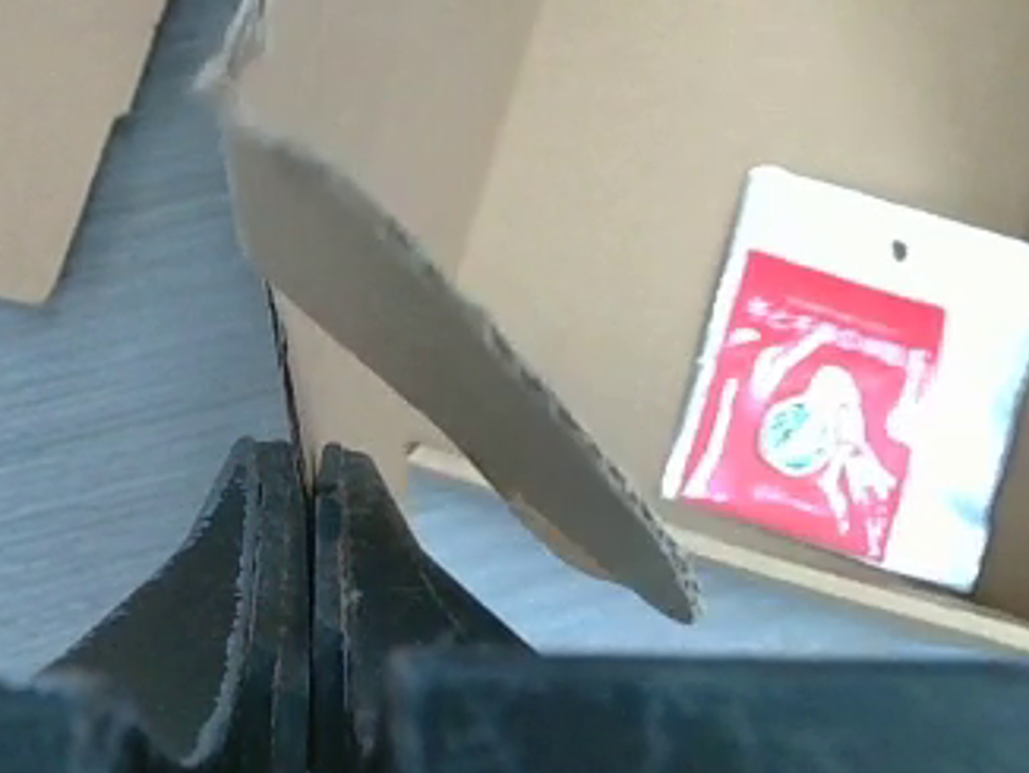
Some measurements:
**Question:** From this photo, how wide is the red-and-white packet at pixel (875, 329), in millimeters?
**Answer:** approx. 95 mm

